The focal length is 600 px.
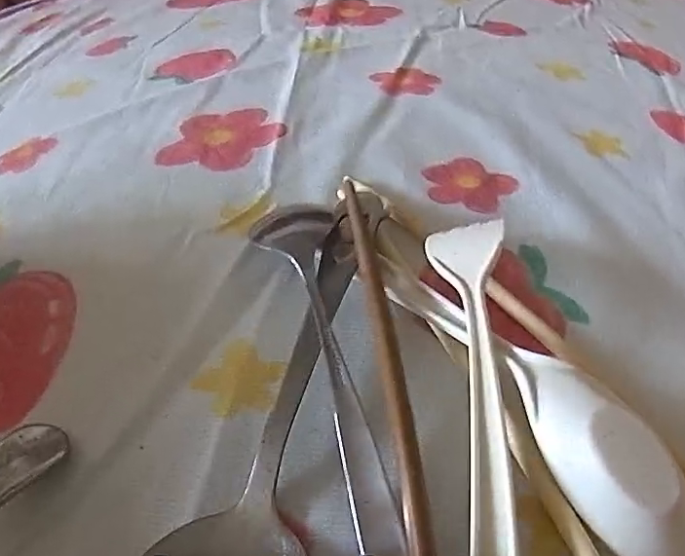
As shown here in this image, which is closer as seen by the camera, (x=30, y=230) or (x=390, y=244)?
(x=390, y=244)

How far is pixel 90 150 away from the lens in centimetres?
26.8

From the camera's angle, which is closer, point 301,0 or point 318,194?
point 318,194

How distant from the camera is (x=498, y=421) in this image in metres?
0.13

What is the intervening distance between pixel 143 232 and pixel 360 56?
17.1 centimetres

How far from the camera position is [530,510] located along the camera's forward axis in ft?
0.42

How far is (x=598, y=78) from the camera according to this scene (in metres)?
0.30

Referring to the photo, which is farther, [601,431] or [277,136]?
[277,136]

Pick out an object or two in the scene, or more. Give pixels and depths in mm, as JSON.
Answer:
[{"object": "flowered tablecloth", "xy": [556, 95], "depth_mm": 281}]

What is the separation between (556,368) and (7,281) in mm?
189

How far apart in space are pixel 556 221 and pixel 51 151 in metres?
0.23

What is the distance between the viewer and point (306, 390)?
0.16 m

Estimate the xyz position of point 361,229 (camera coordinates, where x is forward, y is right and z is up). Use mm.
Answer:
(190, 6, 16)

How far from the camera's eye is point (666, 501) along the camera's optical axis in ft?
0.38

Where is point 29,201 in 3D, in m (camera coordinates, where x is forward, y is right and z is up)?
(0.242, -0.136, 0.041)

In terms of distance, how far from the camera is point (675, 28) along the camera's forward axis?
39.3cm

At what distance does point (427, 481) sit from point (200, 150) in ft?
0.58

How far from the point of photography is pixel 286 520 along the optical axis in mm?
130
